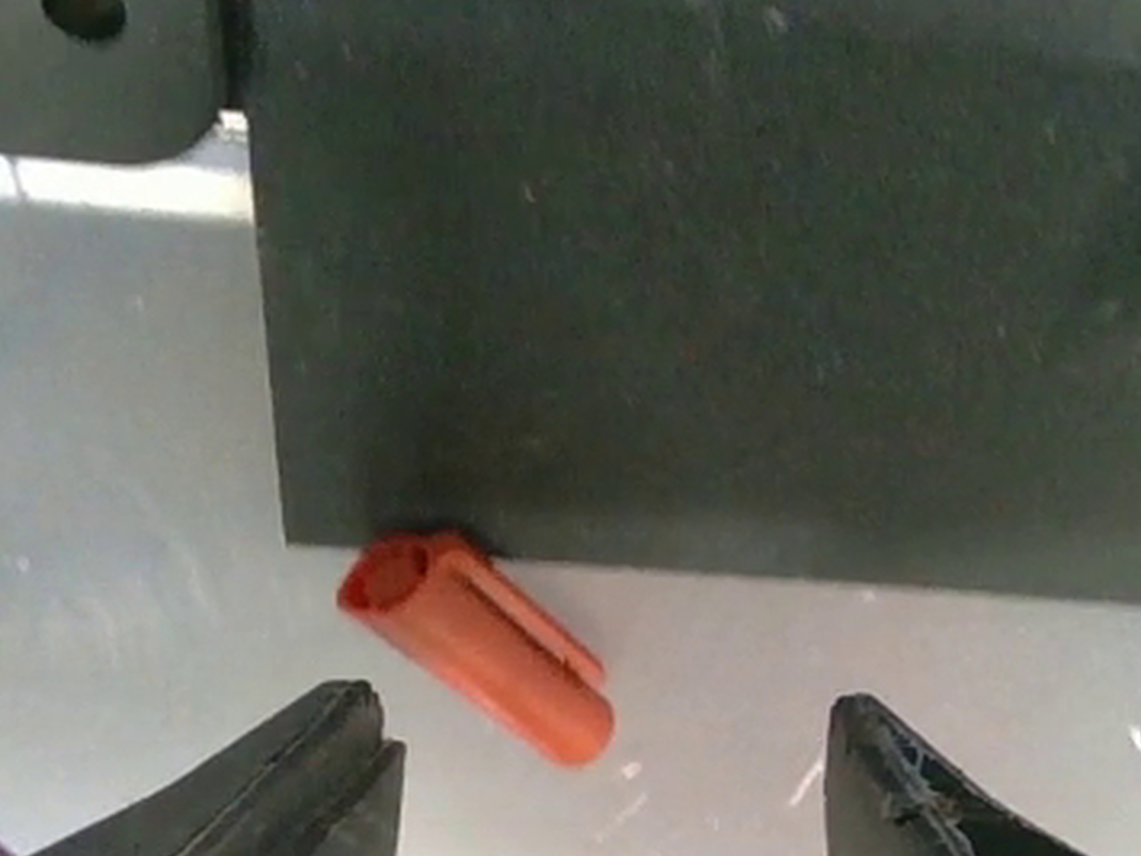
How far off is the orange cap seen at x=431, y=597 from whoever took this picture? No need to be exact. ~16 cm
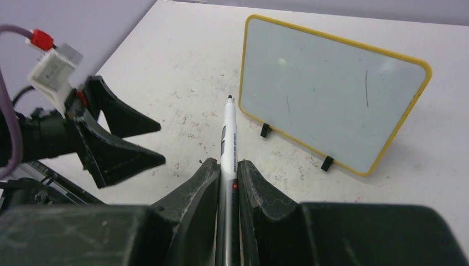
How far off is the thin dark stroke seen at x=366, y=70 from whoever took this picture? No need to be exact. ~34 cm
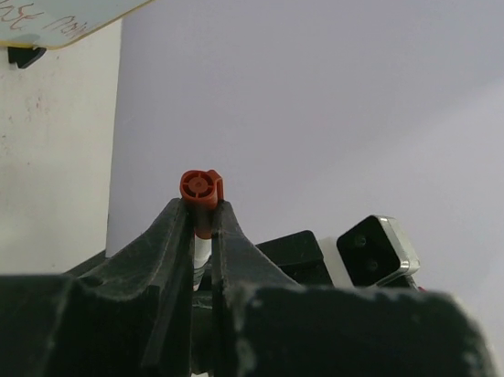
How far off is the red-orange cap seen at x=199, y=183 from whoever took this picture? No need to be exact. ~13 cm
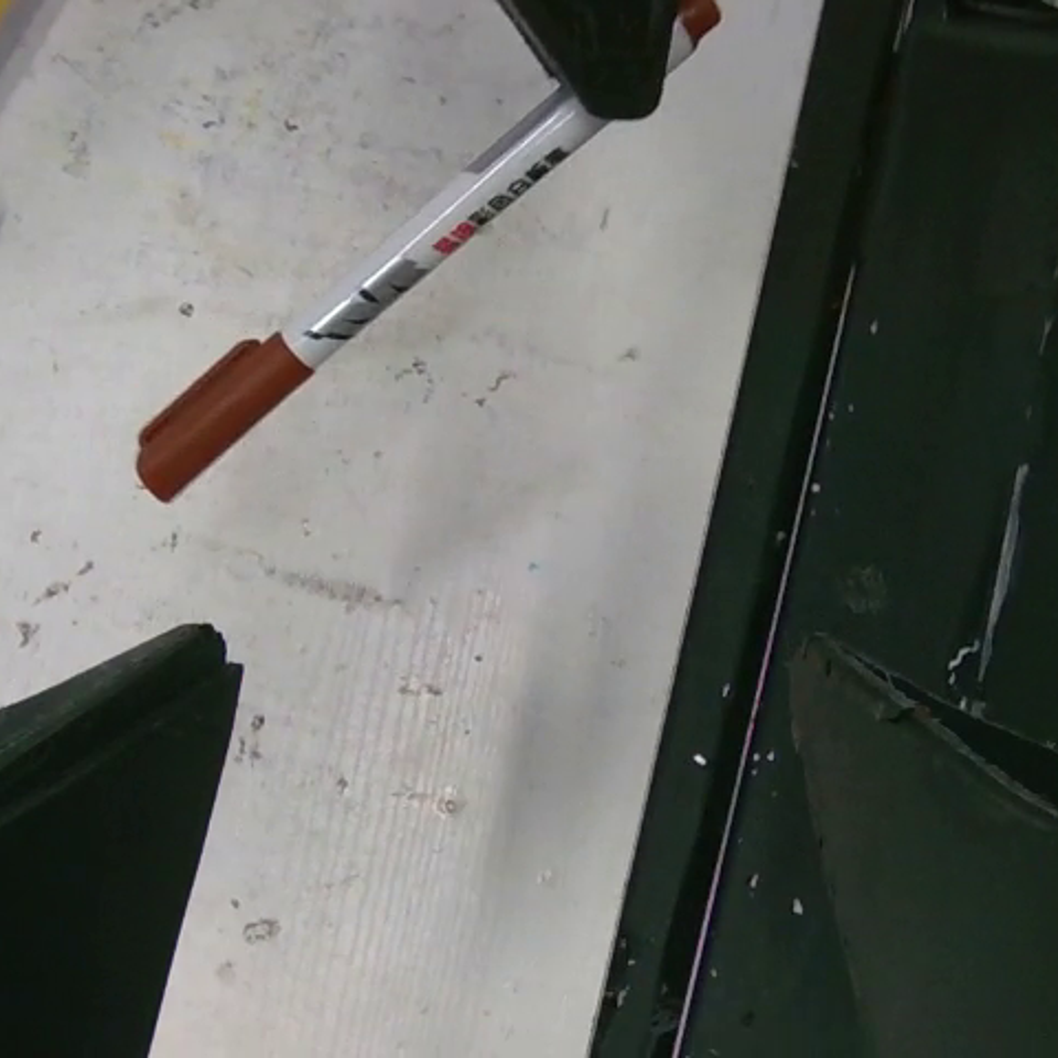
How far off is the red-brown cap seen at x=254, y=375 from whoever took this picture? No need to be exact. ~18 cm
